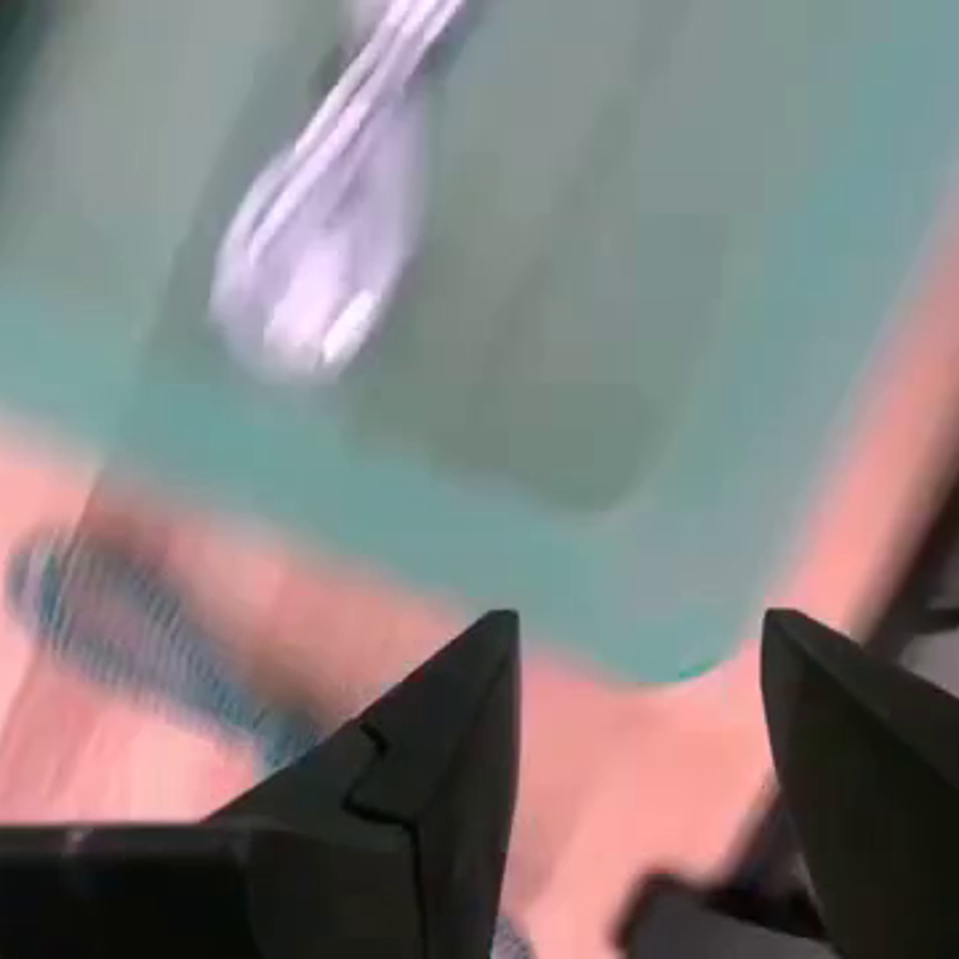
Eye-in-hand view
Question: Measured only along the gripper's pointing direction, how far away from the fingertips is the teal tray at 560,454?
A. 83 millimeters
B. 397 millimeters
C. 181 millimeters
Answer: A. 83 millimeters

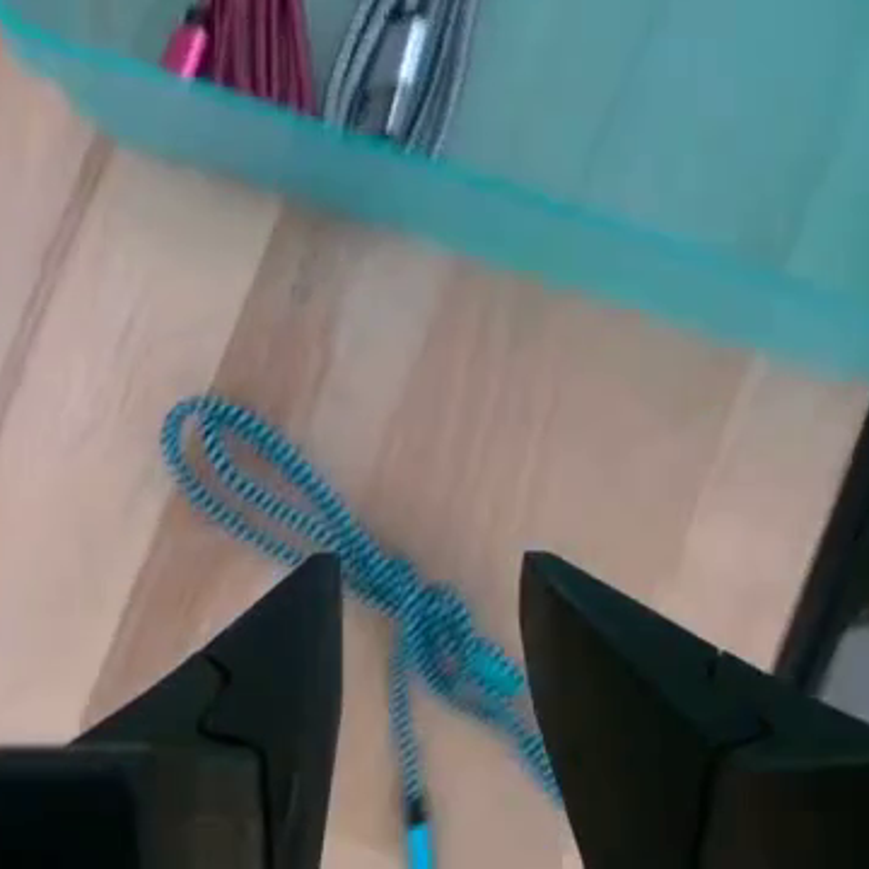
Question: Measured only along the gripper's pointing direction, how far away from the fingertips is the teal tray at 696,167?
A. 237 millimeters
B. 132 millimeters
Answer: B. 132 millimeters

